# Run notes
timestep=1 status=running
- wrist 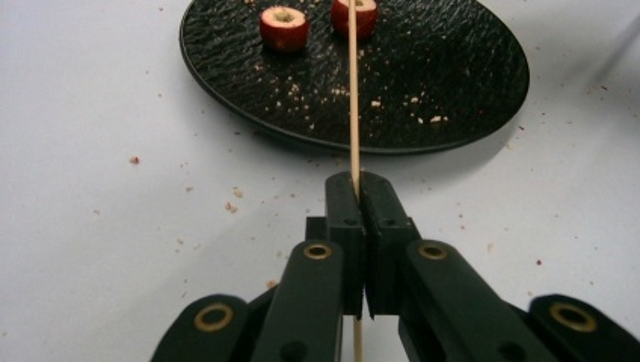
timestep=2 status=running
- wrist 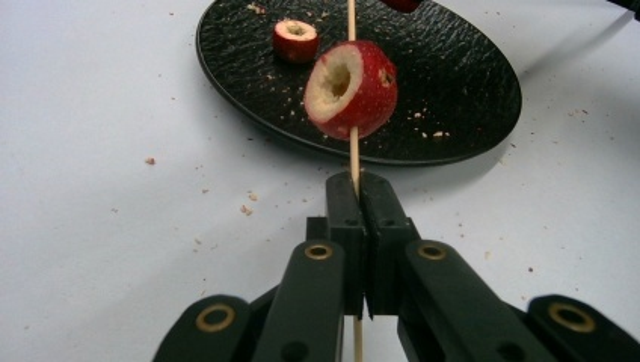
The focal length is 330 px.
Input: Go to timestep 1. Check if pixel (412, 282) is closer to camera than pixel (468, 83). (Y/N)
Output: Y
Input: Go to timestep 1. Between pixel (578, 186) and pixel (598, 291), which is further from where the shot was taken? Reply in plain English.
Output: From the camera's viewpoint, the farther of pixel (598, 291) and pixel (578, 186) is pixel (578, 186).
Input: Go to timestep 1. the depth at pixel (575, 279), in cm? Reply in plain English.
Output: From where the picture was taken, pixel (575, 279) is about 13.8 cm away.
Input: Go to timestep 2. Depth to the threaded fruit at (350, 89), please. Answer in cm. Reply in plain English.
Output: The distance between the lens and the threaded fruit at (350, 89) is 8.6 cm.
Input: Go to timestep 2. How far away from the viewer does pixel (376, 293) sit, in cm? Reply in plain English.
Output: Pixel (376, 293) has a depth from the camera of 7.7 cm.
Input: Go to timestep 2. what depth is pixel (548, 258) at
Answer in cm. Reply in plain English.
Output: The camera's distance to pixel (548, 258) comes out to 16.0 cm.
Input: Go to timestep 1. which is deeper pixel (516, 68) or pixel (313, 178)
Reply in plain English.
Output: Given pixel (516, 68) and pixel (313, 178), the farther one from the lens is pixel (516, 68).
